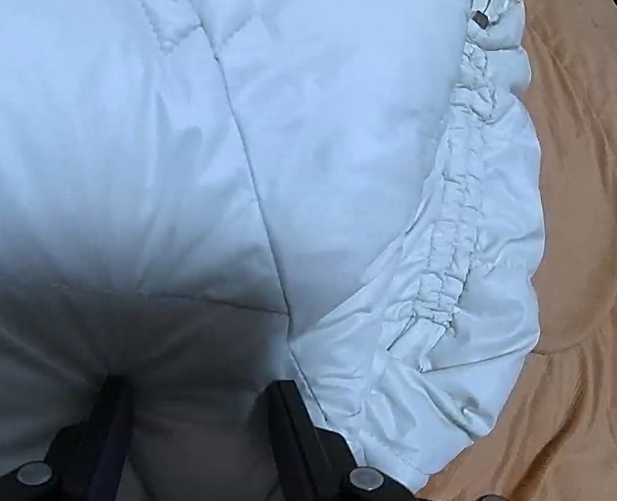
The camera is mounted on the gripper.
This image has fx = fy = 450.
(1) Distance of the surface at x=390, y=457 relative to the surface at x=186, y=350? (in mm) No need to be exact. Say it as you would aloud.
Solution: eighty-one millimetres
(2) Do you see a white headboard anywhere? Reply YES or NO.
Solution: NO
